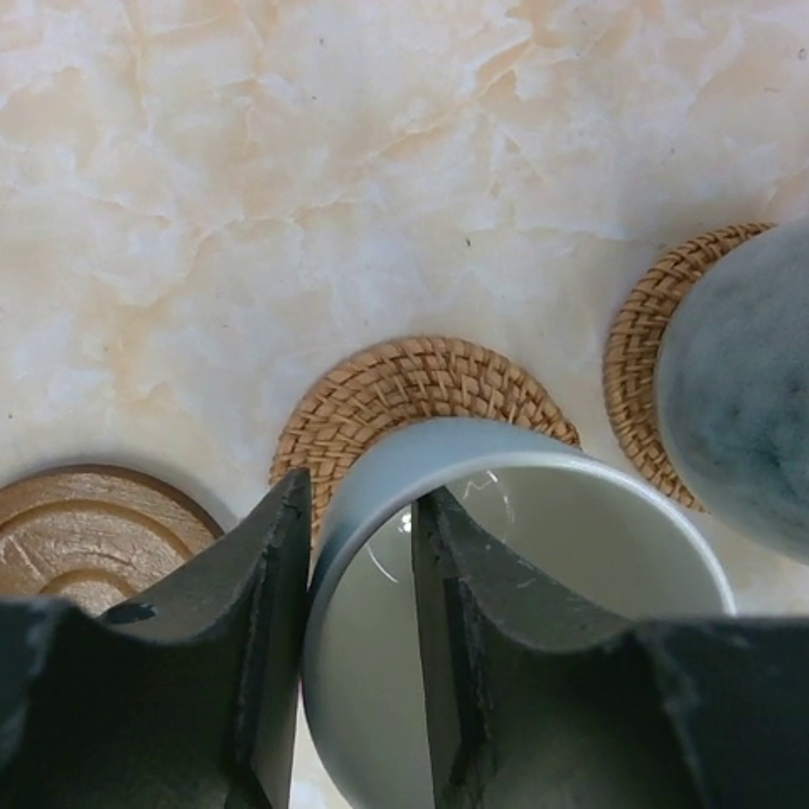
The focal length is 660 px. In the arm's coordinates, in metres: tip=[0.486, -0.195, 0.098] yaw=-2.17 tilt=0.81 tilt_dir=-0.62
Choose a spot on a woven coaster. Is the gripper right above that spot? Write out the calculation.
Woven coaster: at (408, 380)
Where the gripper would land: (363, 490)
Gap right in the picture ≈ 0.016 m
Gap up in the picture ≈ 0.023 m
Picture right, in the arm's axes = (cos(yaw), sin(yaw)) = (cos(-2.17), sin(-2.17)) = (-0.564, -0.826)
Picture up, in the arm's axes = (-sin(yaw), cos(yaw)) = (0.826, -0.564)
Move = gap right × picture right + gap up × picture up = 0.016 × (-0.564, -0.826) + 0.023 × (0.826, -0.564) = (0.010, -0.026) m
New position = tip + move = (0.486, -0.195) + (0.010, -0.026) = (0.496, -0.221) m
Distance to move = √(0.010² + (-0.026)²) = 0.028 m
Lined up (within 0.02 m)? 0.028 ≥ 0.02, so no
